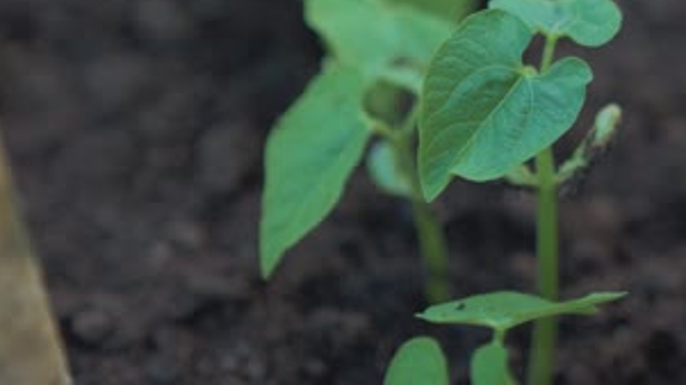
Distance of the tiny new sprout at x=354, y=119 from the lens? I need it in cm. 49.3 centimetres
